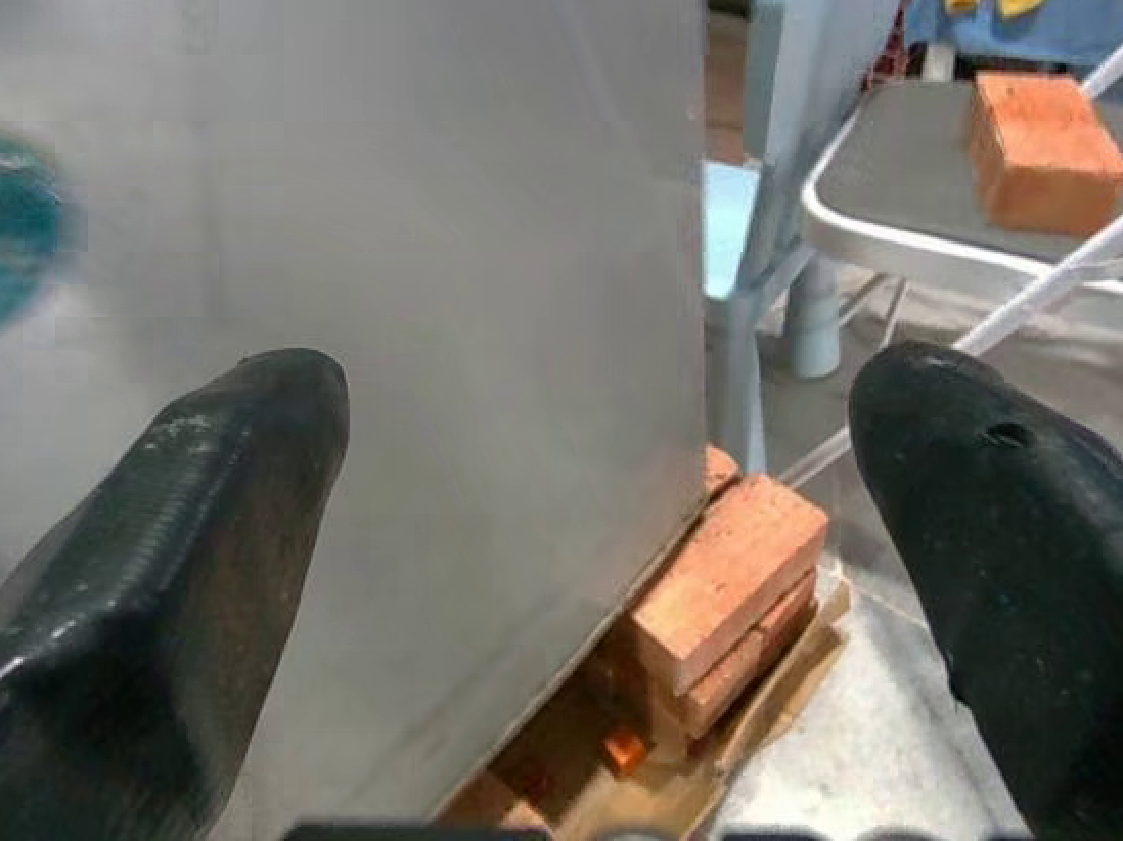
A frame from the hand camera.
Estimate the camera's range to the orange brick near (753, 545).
76.6 centimeters
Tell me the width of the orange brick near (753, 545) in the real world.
8.9 centimeters
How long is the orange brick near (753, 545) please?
21.9 centimeters
